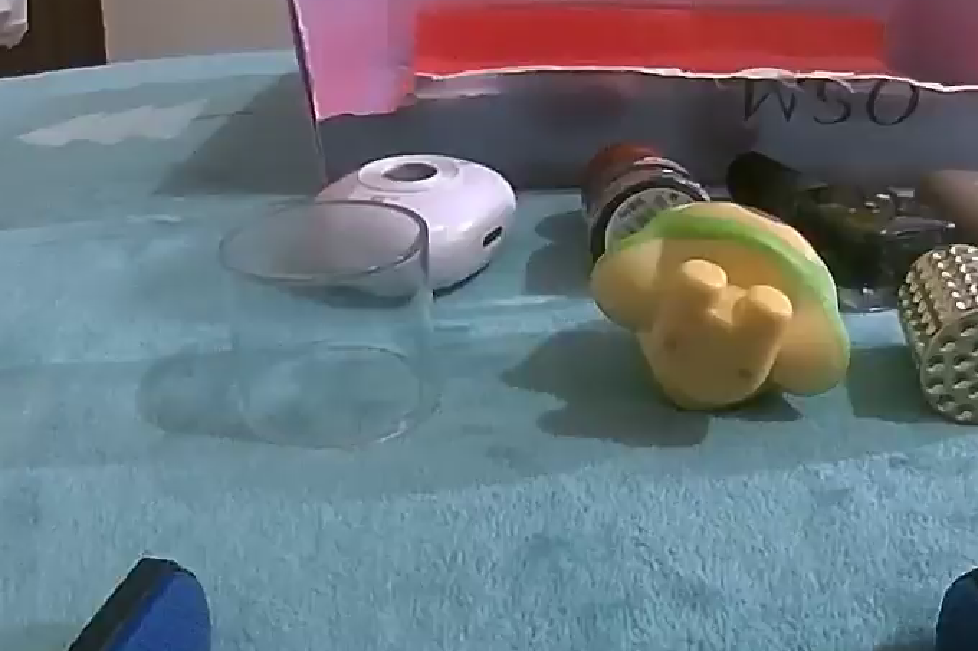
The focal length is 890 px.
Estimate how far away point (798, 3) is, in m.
0.440
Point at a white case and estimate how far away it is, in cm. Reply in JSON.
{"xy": [433, 217], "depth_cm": 19.2}
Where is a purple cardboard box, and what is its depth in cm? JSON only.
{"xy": [721, 124], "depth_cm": 24.8}
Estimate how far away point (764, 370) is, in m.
0.145
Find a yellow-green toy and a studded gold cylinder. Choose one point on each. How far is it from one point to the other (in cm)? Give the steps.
Yellow-green toy: at (721, 325), depth: about 13.8 cm
Studded gold cylinder: at (972, 336), depth: about 14.6 cm
Gap across the image: about 4.7 cm
Depth gap = 14.6 - 13.8 = 0.8 cm
Straight-line distance = sqrt(gap across the image^2 + depth gap^2) = sqrt(4.7^2 + 0.8^2) = 4.8 cm
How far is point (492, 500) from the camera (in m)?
0.134
